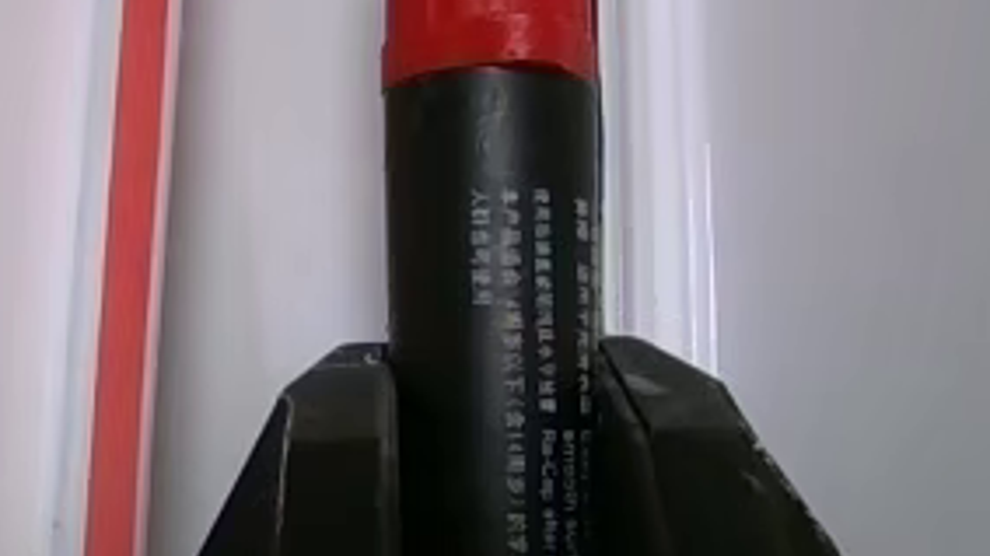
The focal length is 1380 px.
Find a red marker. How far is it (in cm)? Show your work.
Position in the image: (491, 29)
Opposite edges: (389, 340), (595, 335)
Apparent span = sqrt((595 - 389)^2 + (340 - 335)^2) = 206 px
Actual span ≈ 1.6 cm
Distance = focal length * actual span / apparent span = 1380 * 1.6 / 206 = 10.7 cm
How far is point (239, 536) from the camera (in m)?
0.092
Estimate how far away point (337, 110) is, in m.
0.149
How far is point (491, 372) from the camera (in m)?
0.105
